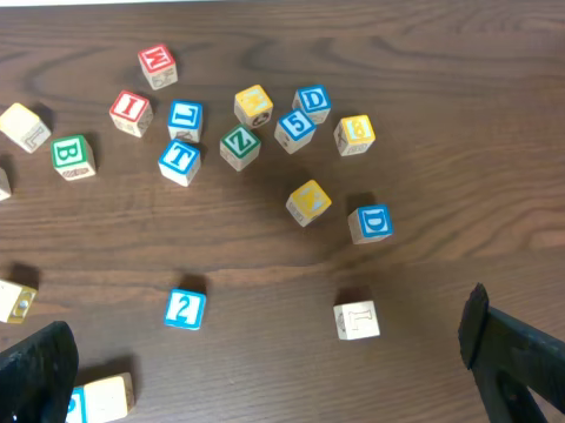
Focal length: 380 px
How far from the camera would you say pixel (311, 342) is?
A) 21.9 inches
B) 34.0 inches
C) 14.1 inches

C) 14.1 inches

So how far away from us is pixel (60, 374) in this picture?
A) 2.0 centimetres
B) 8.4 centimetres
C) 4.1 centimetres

B) 8.4 centimetres

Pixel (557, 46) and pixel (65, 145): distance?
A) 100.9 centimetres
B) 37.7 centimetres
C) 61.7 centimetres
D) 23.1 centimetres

C) 61.7 centimetres

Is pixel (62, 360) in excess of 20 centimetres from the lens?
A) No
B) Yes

A) No

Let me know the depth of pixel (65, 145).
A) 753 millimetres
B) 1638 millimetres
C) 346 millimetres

C) 346 millimetres

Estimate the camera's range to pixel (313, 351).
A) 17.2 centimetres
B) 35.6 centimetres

B) 35.6 centimetres

